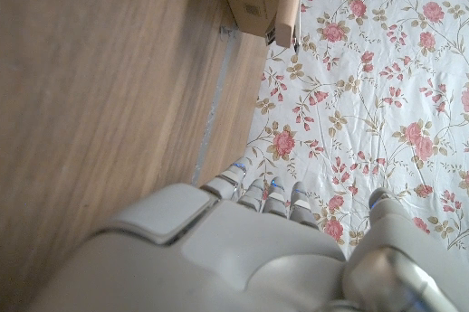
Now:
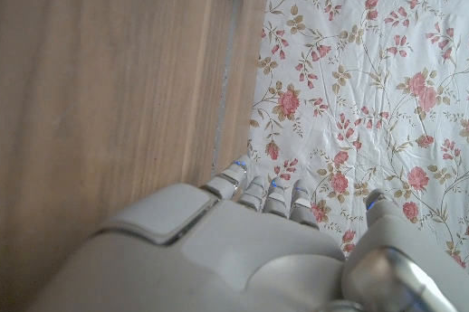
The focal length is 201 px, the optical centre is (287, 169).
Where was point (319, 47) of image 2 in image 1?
[316, 93]
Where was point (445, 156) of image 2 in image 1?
[445, 208]
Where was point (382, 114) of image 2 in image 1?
[379, 160]
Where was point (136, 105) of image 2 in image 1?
[57, 139]
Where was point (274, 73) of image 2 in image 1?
[271, 114]
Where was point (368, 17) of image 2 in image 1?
[364, 70]
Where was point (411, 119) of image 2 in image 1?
[408, 167]
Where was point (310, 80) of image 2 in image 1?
[306, 123]
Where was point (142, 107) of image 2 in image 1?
[70, 141]
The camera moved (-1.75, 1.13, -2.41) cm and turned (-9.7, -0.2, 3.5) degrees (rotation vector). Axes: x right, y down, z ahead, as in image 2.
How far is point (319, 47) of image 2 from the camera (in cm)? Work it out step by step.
In image 1: (316, 93)
Lens distortion: small, but non-square pixels can throw off triangulation
Depth ≈ 53.6 cm
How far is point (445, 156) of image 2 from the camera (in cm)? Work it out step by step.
In image 1: (445, 208)
Lens distortion: small
Without the rotation = (445, 208) rotated by (9.7, 0.2, -3.5) degrees = (445, 164)
Disparity in y = 164 − 156 = 8 px, too small to triangulate
Depth ≈ 57.1 cm
